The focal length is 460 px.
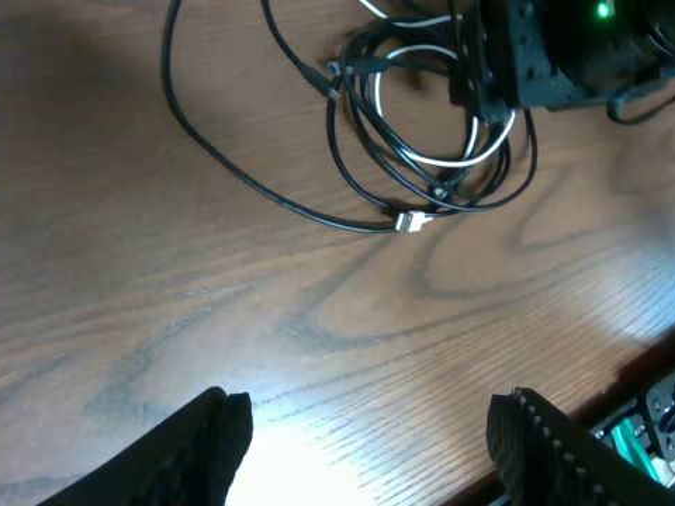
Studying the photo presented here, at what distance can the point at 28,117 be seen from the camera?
0.264 meters

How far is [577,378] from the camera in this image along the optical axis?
379 millimetres

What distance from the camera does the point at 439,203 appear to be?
1.109 feet

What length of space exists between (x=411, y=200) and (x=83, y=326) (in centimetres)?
22.6

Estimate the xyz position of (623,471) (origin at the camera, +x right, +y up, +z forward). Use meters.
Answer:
(0.041, -0.031, 0.061)

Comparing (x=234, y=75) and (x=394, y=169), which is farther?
(x=394, y=169)

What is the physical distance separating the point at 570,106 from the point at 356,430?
24.1 cm

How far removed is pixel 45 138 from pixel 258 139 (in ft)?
0.387

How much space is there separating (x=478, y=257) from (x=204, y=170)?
212 millimetres

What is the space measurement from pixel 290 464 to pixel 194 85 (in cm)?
24.8

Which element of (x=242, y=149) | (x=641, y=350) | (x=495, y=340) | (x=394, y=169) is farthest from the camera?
(x=641, y=350)

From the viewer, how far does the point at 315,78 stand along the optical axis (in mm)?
321

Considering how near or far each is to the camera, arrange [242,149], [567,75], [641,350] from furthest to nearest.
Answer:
[641,350]
[242,149]
[567,75]

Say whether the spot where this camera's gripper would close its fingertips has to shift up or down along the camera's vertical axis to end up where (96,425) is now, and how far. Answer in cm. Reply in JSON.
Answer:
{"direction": "down", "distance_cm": 6.1}

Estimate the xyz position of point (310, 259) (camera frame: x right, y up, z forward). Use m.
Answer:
(-0.018, -0.004, 0.310)

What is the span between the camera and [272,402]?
0.293 meters

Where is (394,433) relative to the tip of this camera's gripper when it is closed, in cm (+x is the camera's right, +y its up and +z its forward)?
(3.4, -9.3, 22.3)

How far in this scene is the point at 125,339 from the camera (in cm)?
26.9

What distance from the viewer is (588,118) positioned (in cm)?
41.3

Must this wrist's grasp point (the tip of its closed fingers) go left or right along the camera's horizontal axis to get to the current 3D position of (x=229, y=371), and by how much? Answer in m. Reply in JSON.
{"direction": "left", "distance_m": 0.072}

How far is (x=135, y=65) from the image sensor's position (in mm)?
285

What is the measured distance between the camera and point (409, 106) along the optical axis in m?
0.347

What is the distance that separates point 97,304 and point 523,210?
0.319 m

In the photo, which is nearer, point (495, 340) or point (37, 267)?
point (37, 267)

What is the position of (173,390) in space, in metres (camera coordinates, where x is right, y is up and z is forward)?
(-0.095, -0.080, 0.274)

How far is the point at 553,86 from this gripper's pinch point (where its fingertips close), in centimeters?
21.0

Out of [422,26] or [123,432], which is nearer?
[123,432]
